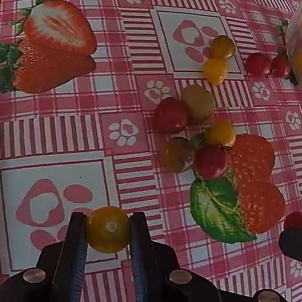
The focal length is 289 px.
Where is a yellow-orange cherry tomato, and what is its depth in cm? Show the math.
Position in the image: (107, 229)
Edge pixels: (108, 205), (108, 253)
Size in the image = 253 − 205 = 48 px
Actual size ≈ 2.1 cm
Depth = focal length × actual size / size in the image = 289 × 2.1 / 48 = 12.6 cm
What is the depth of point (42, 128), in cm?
17.5
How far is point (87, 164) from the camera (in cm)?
17.6
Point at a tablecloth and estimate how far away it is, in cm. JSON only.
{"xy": [60, 127], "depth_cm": 17.8}
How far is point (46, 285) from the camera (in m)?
0.074
